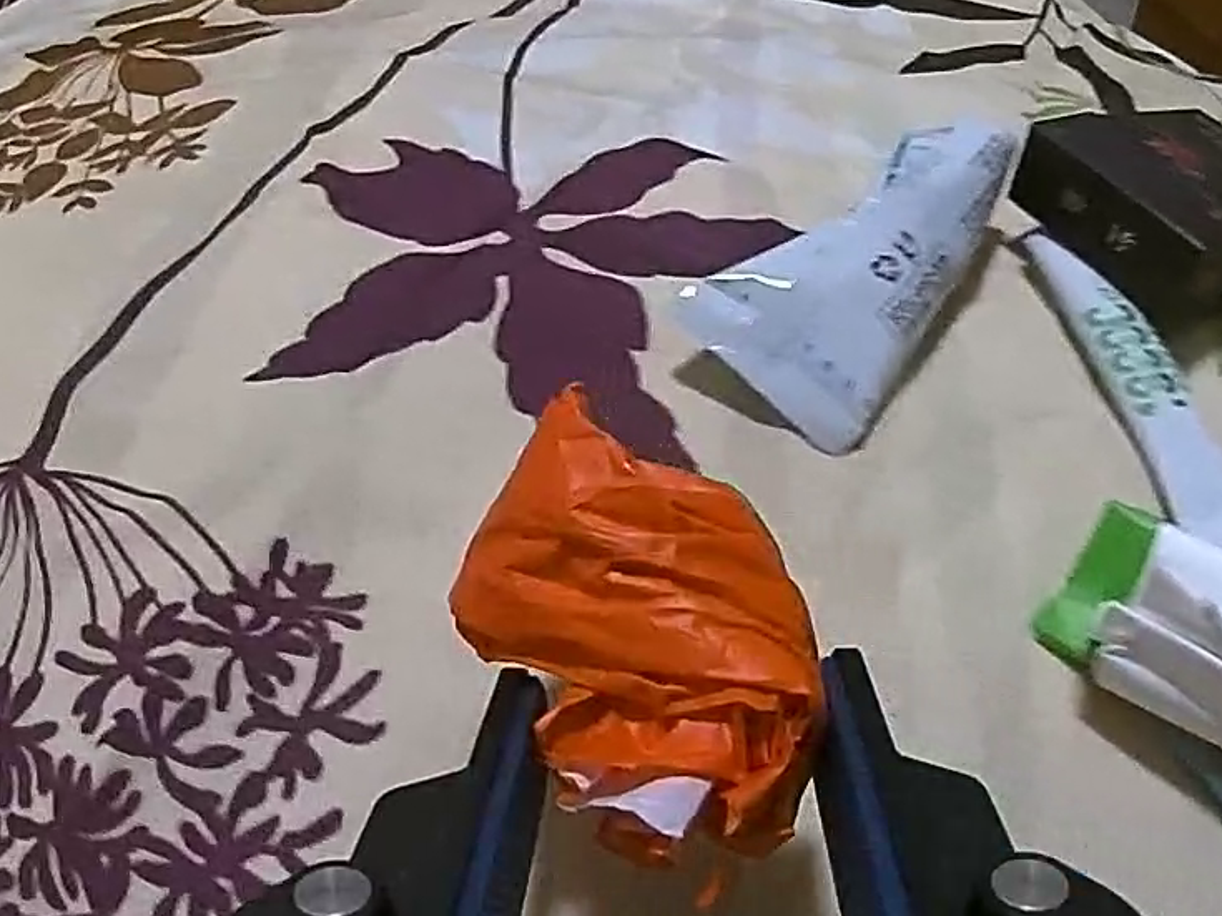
<question>width of the orange plastic bag at (639, 584)? (Unit: mm)</question>
<answer>around 30 mm</answer>
<question>If you measured the orange plastic bag at (639, 584) with a tape, what would you get along its longest side? (Unit: mm)</question>
<answer>around 54 mm</answer>
<question>Please tell me whether the white tube at (823, 321) or the orange plastic bag at (639, 584) is farther from the camera.</question>
<answer>the white tube</answer>
